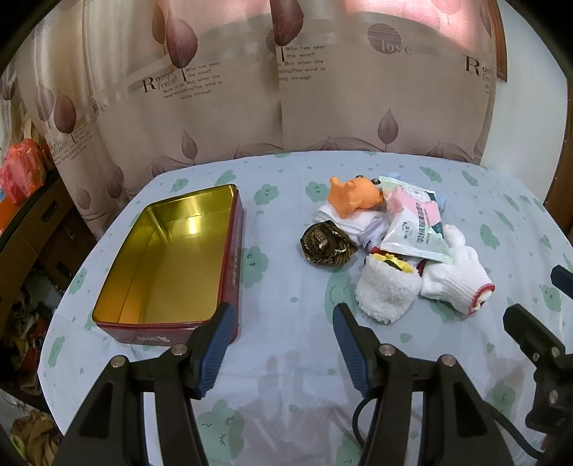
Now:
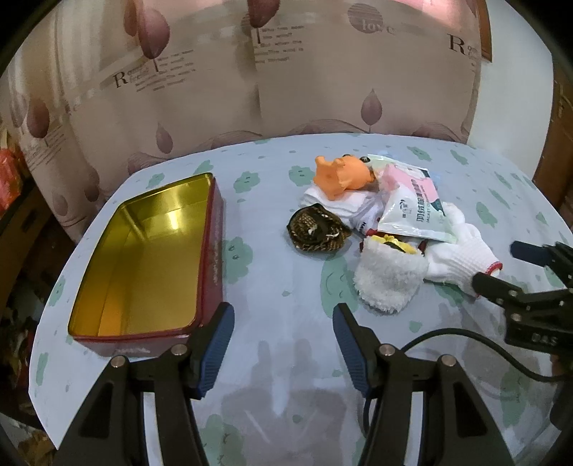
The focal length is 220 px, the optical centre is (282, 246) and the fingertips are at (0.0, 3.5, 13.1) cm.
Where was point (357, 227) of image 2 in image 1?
[364, 244]
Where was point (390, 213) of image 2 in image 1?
[393, 234]
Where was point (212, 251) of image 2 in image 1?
[232, 257]
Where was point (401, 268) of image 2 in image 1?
[396, 285]
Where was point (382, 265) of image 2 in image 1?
[379, 281]
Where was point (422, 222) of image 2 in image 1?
[421, 244]
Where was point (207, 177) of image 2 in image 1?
[231, 188]
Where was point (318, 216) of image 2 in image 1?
[328, 232]
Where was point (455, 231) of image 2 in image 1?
[452, 253]
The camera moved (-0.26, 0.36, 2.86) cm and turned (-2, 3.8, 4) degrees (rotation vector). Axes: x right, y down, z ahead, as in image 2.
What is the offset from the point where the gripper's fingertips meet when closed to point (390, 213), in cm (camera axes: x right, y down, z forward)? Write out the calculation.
Match in image 1: (393, 234)
Lens distortion: small
Without the rotation = (393, 234) rotated by (2, -3.8, -4) degrees = (374, 220)
Disparity in x = 374 − 390 = -16 px
Pixels from centre = 374 − 282 = 92 px
Depth = (focal length × move right − pixels from centre × move ahead) / disparity = (220 × (-0.26) − 92 × 2.86) / (-16) = (-57.2 − 263.12) / (-16) = -320.32 / (-16) = 20.0 cm
Right of the camera ≈ 10.8 cm
Down from the camera ≈ -3.3 cm
From the fingertips = (right, down, depth) − fingertips = (10.8, -3.3, 20.0) − (0.0, 3.5, 13.1) = (10.8, -6.8, 6.9) cm
If I closed now, would that point be between the fingertips? no
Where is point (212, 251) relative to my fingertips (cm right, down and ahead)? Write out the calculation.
Match in image 1: (232, 257)
Lens distortion: small
Without the rotation = (232, 257) rotated by (2, -3.8, -4) degrees = (217, 253)
Disparity in x = 217 − 212 = 5 px, too small to triangulate
Depth ≈ 20.8 cm
Right of the camera ≈ -6.9 cm
Down from the camera ≈ 0.4 cm
From the fingertips = (right, down, depth) − fingertips = (-6.9, 0.4, 20.8) − (0.0, 3.5, 13.1) = (-6.9, -3.1, 7.7) cm
If I closed now, would that point be between the fingertips? no
